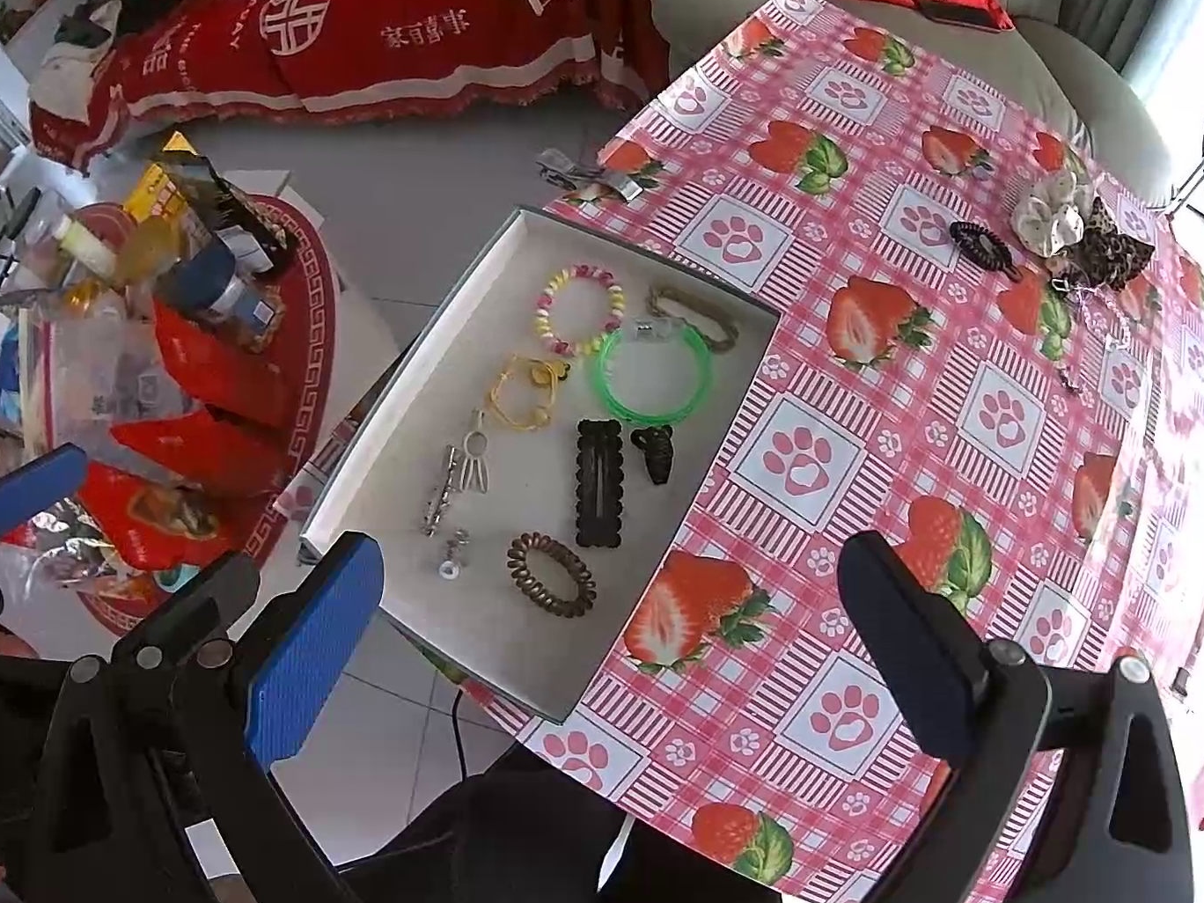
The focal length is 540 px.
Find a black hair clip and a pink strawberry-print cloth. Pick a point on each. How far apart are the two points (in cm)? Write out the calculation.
Black hair clip: pixel (601, 440), depth ≈ 34.3 cm
Pink strawberry-print cloth: pixel (787, 726), depth ≈ 27.9 cm
Difference in the image plane ≈ 21.5 cm
Depth difference = 34.3 - 27.9 = 6.4 cm
Distance = sqrt(difference in the image plane^2 + depth difference^2) = sqrt(21.5^2 + 6.4^2) = 22.4 cm
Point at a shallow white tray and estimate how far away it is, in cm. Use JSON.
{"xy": [537, 658], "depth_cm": 30.3}
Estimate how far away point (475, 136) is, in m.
1.20
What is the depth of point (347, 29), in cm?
94.7
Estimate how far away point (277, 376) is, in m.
0.60
